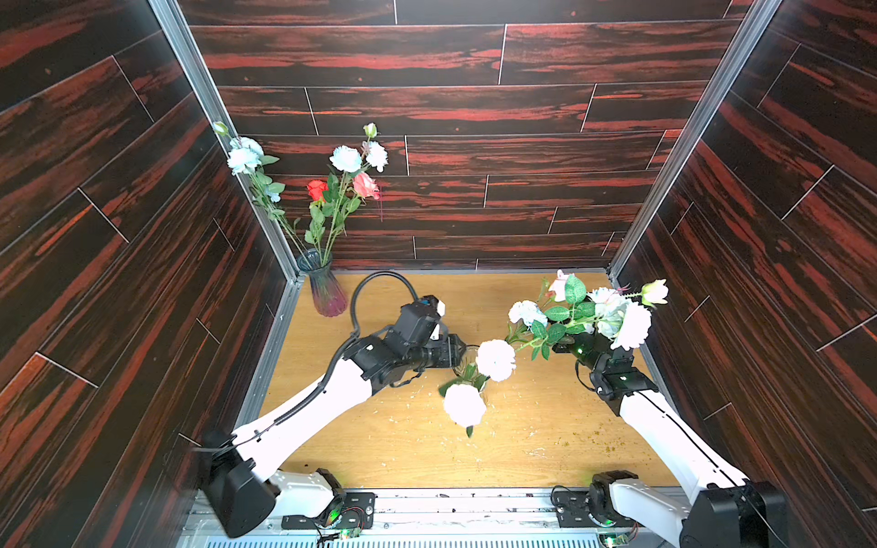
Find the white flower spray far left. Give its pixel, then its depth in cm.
(245, 155), 80.7 cm
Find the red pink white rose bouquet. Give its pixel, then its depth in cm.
(350, 181), 85.8 cm
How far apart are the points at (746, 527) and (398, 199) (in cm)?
98.2
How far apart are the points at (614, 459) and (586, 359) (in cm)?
33.1
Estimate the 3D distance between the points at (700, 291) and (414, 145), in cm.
82.3
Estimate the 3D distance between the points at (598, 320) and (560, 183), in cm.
59.4
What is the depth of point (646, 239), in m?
1.082
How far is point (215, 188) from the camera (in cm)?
83.6
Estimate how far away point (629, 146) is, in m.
0.894
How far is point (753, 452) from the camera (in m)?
0.711
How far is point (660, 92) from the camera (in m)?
0.797
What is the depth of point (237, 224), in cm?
93.2
